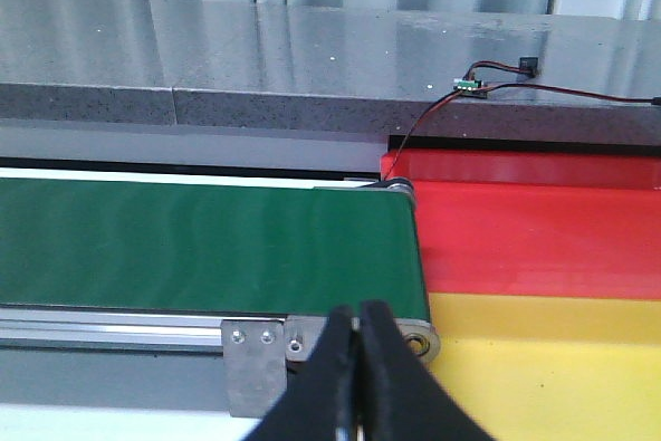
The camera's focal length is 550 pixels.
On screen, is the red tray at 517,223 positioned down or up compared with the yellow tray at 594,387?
up
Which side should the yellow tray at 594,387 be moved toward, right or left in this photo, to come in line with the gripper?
left
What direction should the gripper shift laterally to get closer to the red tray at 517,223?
right
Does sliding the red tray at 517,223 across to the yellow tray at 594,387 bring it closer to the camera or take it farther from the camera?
closer
